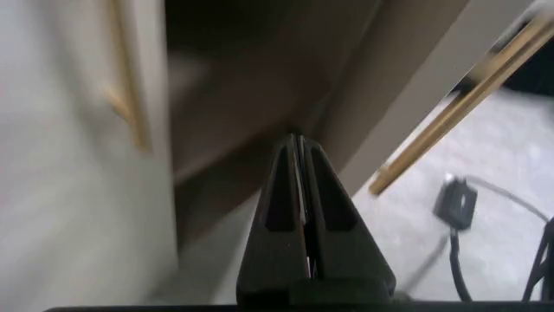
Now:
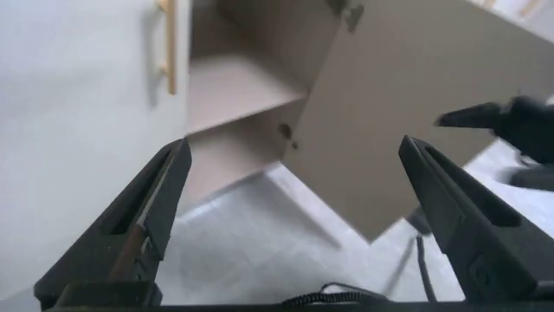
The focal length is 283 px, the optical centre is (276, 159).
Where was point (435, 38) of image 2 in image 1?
out of view
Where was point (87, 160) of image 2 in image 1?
out of view
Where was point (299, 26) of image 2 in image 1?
out of view
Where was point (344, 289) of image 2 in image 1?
out of view
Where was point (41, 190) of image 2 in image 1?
out of view
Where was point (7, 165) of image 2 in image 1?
out of view
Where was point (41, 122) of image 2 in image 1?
out of view
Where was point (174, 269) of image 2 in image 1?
out of view
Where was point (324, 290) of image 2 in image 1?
out of view
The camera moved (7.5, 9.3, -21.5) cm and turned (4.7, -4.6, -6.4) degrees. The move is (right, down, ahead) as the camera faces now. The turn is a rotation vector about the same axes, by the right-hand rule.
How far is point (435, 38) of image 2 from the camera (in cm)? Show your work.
Same point in image 1: out of view, so can't triangulate
Estimated depth ≈ 51.5 cm
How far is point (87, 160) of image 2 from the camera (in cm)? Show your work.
Same point in image 1: out of view, so can't triangulate
Estimated depth ≈ 42.7 cm
